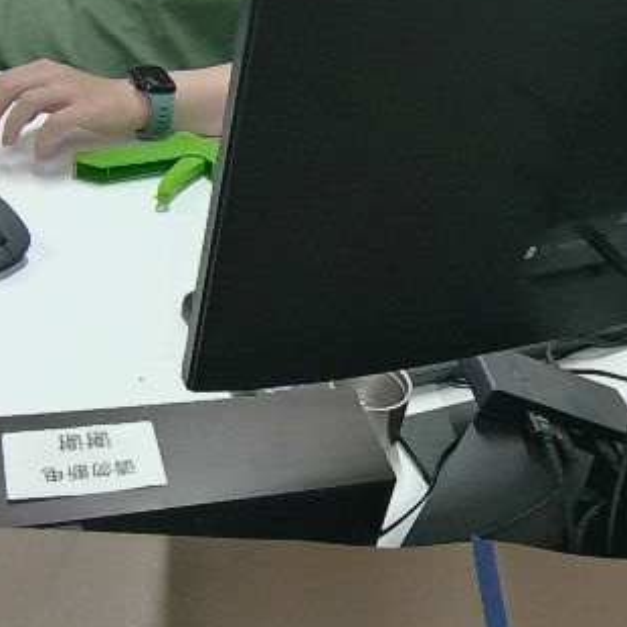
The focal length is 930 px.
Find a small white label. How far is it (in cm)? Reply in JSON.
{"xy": [77, 460], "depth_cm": 49.5}
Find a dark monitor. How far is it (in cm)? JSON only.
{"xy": [500, 69], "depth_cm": 39.4}
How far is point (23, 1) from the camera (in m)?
1.17
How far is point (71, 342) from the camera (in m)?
0.67
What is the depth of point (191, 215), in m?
0.83
